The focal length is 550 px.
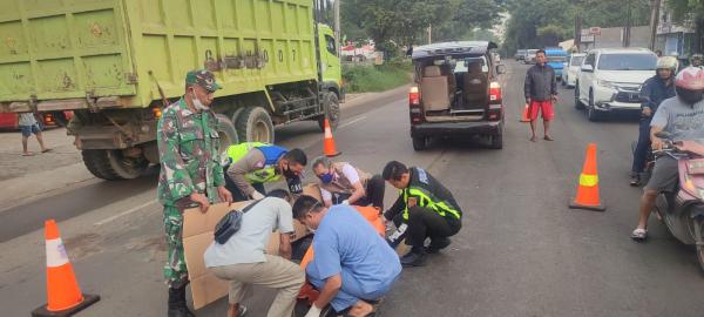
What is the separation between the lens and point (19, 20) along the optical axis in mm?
7422

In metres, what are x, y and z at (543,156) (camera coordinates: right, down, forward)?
(3.14, -0.03, 8.92)

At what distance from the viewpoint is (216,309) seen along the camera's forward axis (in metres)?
3.96

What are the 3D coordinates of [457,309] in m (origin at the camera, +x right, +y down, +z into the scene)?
(0.73, 1.04, 3.78)

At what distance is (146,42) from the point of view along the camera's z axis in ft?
23.7

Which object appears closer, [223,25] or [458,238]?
[458,238]

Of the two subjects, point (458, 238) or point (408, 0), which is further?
point (408, 0)

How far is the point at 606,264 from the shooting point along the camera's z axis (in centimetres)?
444

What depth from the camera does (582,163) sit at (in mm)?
8289

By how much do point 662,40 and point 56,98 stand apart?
4017cm

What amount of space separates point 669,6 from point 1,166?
73.6 feet

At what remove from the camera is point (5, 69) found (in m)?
7.68

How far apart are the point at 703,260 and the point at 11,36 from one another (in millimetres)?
8468

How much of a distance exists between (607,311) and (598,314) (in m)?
0.07

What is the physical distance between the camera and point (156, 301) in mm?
4176

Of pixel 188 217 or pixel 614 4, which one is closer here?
pixel 188 217

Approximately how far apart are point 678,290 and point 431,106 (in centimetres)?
622

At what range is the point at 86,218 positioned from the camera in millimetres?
6621

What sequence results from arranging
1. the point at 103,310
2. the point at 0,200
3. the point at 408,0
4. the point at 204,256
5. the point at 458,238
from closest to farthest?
the point at 204,256 → the point at 103,310 → the point at 458,238 → the point at 0,200 → the point at 408,0

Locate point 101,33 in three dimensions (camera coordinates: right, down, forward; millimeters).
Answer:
(-3231, -1612, 7035)

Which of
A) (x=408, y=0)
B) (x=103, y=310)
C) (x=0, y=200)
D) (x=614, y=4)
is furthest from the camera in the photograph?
(x=614, y=4)

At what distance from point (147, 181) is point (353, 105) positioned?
13.8 metres

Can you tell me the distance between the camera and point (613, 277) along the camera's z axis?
4191 mm
